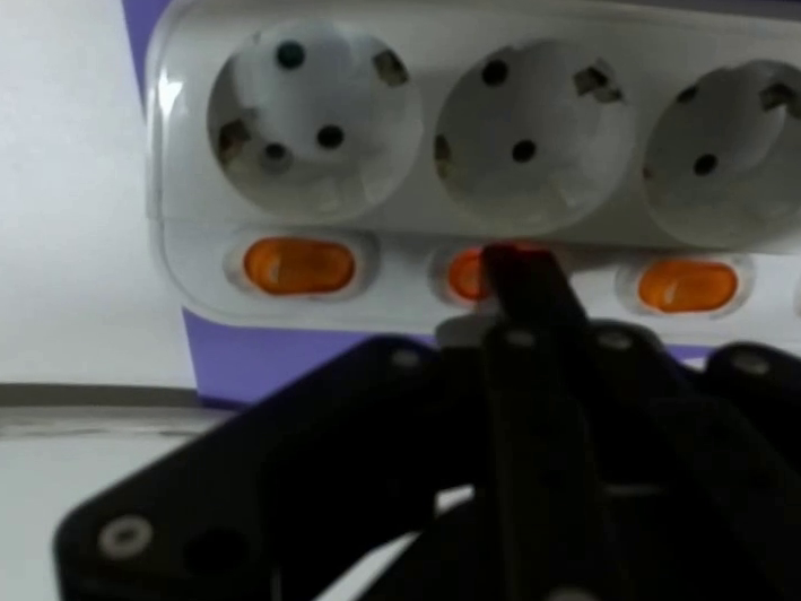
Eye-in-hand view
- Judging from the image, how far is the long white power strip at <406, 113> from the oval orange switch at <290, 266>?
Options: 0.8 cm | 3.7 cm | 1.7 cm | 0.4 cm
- 3.7 cm
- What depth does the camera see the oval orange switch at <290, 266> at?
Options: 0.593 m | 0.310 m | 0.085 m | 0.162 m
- 0.162 m
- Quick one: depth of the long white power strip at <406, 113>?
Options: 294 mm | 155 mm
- 155 mm
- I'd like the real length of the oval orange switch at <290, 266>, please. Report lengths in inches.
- 0.9 in
